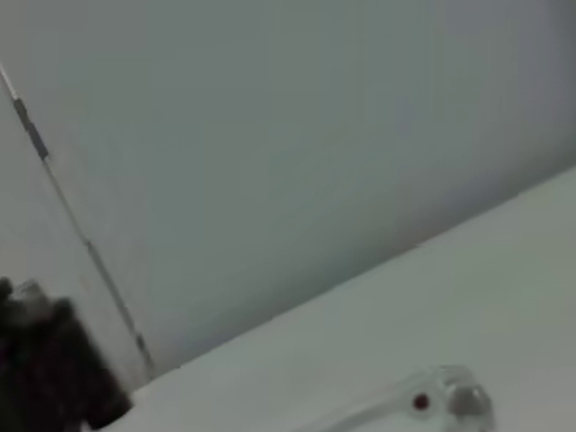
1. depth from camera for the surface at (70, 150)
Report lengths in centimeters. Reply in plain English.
Looking through the camera, the surface at (70, 150) is about 69.7 centimeters away.
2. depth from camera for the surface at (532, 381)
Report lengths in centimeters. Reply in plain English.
Looking through the camera, the surface at (532, 381) is about 58.0 centimeters away.
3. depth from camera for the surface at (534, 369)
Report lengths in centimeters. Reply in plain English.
Looking through the camera, the surface at (534, 369) is about 58.9 centimeters away.
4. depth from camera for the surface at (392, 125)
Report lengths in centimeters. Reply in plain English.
Looking through the camera, the surface at (392, 125) is about 76.4 centimeters away.
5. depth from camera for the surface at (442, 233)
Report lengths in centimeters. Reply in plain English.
Looking through the camera, the surface at (442, 233) is about 80.1 centimeters away.
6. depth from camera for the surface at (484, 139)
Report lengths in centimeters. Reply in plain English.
Looking through the camera, the surface at (484, 139) is about 78.9 centimeters away.
